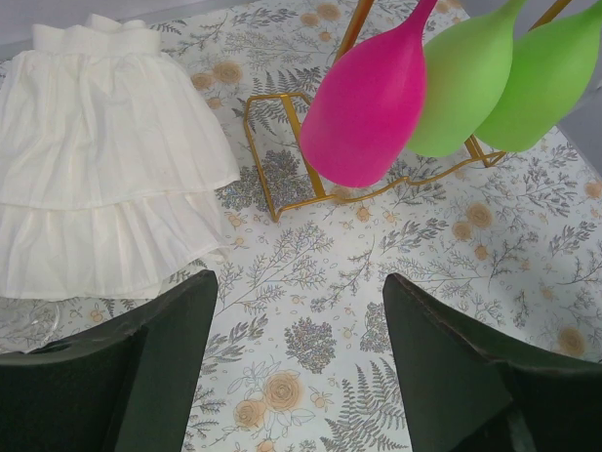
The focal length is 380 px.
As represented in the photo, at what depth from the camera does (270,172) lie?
49.7 centimetres

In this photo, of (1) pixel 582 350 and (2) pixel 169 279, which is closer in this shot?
(2) pixel 169 279

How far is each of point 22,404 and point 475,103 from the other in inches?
12.24

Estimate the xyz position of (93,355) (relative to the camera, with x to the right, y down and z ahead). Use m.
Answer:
(-0.037, 0.023, 0.068)

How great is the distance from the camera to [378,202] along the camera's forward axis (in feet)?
1.678

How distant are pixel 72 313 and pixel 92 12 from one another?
41.4 centimetres

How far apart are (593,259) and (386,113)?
19.50 inches

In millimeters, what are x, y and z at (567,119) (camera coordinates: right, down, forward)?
(465, -186, 653)

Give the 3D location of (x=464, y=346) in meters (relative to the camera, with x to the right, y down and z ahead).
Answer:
(0.034, 0.025, 0.078)

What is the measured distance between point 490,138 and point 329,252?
0.718 ft

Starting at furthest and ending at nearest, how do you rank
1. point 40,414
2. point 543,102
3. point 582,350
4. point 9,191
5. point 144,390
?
point 582,350, point 9,191, point 543,102, point 144,390, point 40,414

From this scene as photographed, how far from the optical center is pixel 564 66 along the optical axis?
0.949 ft

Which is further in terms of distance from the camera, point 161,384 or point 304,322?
point 304,322

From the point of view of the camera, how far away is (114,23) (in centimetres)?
47.9

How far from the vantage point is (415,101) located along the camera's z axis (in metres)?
0.249

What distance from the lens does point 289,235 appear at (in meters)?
0.471

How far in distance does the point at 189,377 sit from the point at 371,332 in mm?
358

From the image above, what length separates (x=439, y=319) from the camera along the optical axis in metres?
0.095

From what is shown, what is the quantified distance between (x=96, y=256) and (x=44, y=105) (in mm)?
181

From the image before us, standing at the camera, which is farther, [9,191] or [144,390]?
[9,191]

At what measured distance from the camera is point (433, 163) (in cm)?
55.3

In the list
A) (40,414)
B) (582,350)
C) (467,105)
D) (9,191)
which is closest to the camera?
(40,414)

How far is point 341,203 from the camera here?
501 millimetres
